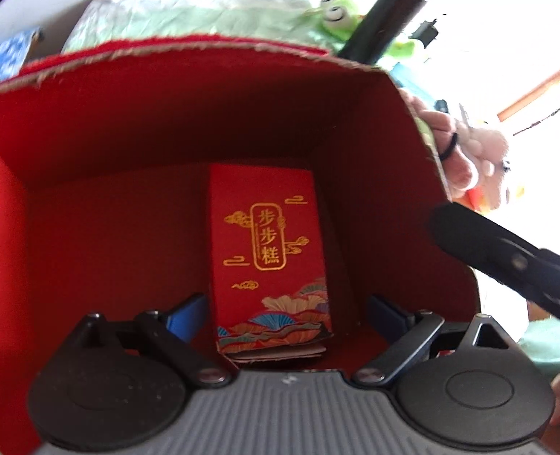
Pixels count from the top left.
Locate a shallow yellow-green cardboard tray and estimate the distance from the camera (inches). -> Can't see any shallow yellow-green cardboard tray
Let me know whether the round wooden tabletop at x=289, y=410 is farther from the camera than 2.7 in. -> Not in view
Find a red cardboard box and give the pixel. -> x=175, y=110
